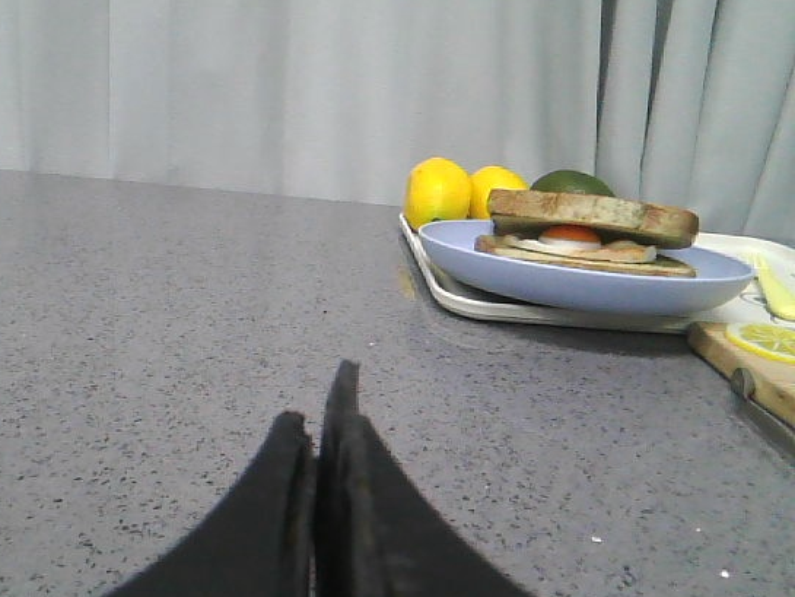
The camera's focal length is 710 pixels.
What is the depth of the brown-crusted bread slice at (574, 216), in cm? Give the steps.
Actual size ≈ 13.6 cm
Edges: (491, 210), (697, 226)
Apparent size = √((697 - 491)² + (226 - 210)²) = 207 px
Depth = focal length · actual size / apparent size = 710 · 13.6 / 207 = 46.6 cm
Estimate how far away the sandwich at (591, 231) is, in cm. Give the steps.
Actual size ≈ 13.5 cm
Edges: (493, 221), (692, 243)
Apparent size = √((692 - 493)² + (243 - 221)²) = 200 px
Depth = focal length · actual size / apparent size = 710 · 13.5 / 200 = 47.9 cm
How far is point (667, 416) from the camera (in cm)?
36.7
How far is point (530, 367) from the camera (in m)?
0.409
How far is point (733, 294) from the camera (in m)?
0.437
